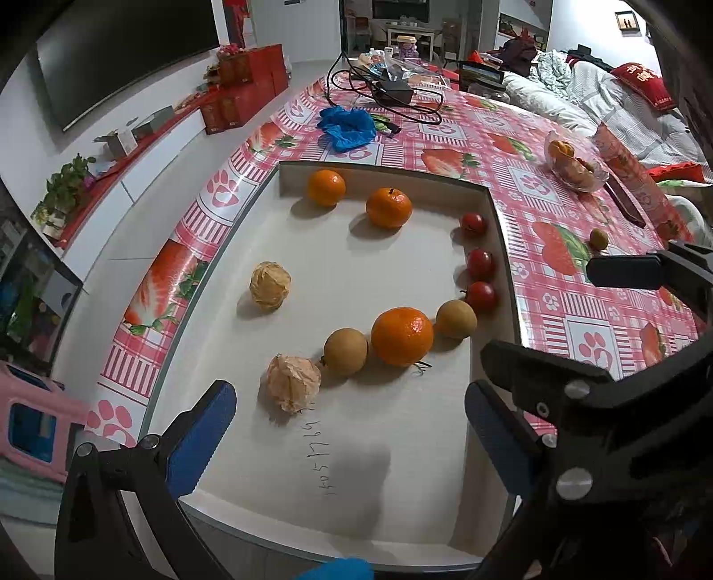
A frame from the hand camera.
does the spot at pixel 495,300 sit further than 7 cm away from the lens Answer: Yes
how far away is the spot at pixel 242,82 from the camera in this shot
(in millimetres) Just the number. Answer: 1559
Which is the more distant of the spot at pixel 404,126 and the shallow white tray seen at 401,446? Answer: spot at pixel 404,126
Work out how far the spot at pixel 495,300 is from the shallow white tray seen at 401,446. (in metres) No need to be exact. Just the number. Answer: 0.12
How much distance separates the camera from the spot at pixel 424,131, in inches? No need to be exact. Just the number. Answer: 13
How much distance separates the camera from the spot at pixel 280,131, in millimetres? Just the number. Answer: 325
